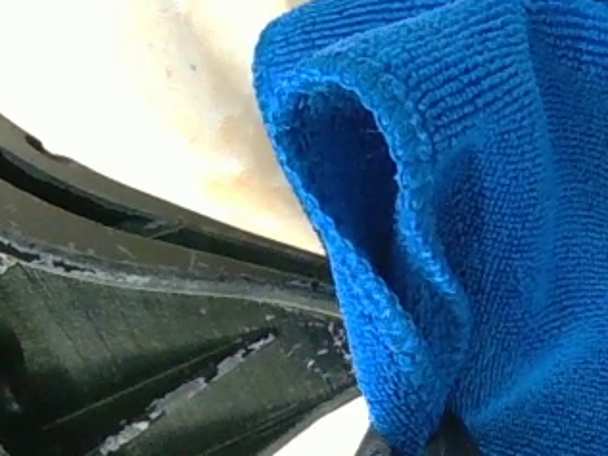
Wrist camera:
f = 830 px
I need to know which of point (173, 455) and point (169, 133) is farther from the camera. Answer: Point (169, 133)
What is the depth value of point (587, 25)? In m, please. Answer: Around 0.114 m
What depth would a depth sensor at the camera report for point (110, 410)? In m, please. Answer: Around 0.146 m
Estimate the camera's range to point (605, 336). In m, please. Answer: Around 0.131 m
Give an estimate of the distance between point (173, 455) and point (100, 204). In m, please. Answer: Around 0.047 m
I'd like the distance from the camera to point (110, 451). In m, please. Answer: Around 0.146 m
